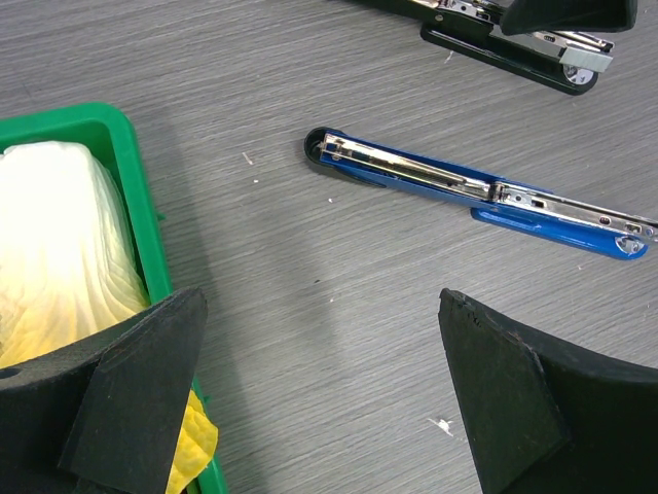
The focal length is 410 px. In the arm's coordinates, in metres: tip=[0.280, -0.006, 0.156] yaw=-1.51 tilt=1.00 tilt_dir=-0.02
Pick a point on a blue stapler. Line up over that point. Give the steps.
Blue stapler: pixel (517, 206)
Going straight down, the gripper lands at: (299, 297)
Offset right in the image: about 0.155 m
Offset up in the image: about 0.065 m
Image right, in the arm's axes = (cos(yaw), sin(yaw)) = (cos(-1.51), sin(-1.51)) = (0.061, -0.998)
Image up, in the arm's axes = (-sin(yaw), cos(yaw)) = (0.998, 0.061)
Move = offset right * image right + offset up * image up = 0.155 * (0.061, -0.998) + 0.065 * (0.998, 0.061) = (0.074, -0.151) m
Target = tip + move = (0.280, -0.006) + (0.074, -0.151) = (0.354, -0.157) m
Distance to move = sqrt(0.074^2 + (-0.151)^2) = 0.168 m
Lined up before moving (within 0.02 m)? 0.168 >= 0.02, so no
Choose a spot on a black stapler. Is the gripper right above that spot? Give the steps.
Black stapler: pixel (538, 40)
Going straight down, the gripper lands at: (299, 297)
Offset right in the image: about 0.176 m
Offset up in the image: about 0.191 m
Image right, in the arm's axes = (cos(yaw), sin(yaw)) = (cos(-1.51), sin(-1.51)) = (0.061, -0.998)
Image up, in the arm's axes = (-sin(yaw), cos(yaw)) = (0.998, 0.061)
Move = offset right * image right + offset up * image up = 0.176 * (0.061, -0.998) + 0.191 * (0.998, 0.061) = (0.201, -0.164) m
Target = tip + move = (0.280, -0.006) + (0.201, -0.164) = (0.481, -0.170) m
Distance to move = sqrt(0.201^2 + (-0.164)^2) = 0.259 m
Lined up (within 0.02 m)? 0.259 >= 0.02, so no
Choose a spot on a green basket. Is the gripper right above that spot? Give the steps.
Green basket: pixel (97, 126)
Going straight down, the gripper lands at: (299, 297)
Offset right in the image: about -0.117 m
Offset up in the image: about 0.095 m
Image right, in the arm's axes = (cos(yaw), sin(yaw)) = (cos(-1.51), sin(-1.51)) = (0.061, -0.998)
Image up, in the arm's axes = (-sin(yaw), cos(yaw)) = (0.998, 0.061)
Move = offset right * image right + offset up * image up = -0.117 * (0.061, -0.998) + 0.095 * (0.998, 0.061) = (0.088, 0.123) m
Target = tip + move = (0.280, -0.006) + (0.088, 0.123) = (0.368, 0.117) m
Distance to move = sqrt(0.088^2 + 0.123^2) = 0.151 m
Lined up (within 0.02 m)? 0.151 >= 0.02, so no
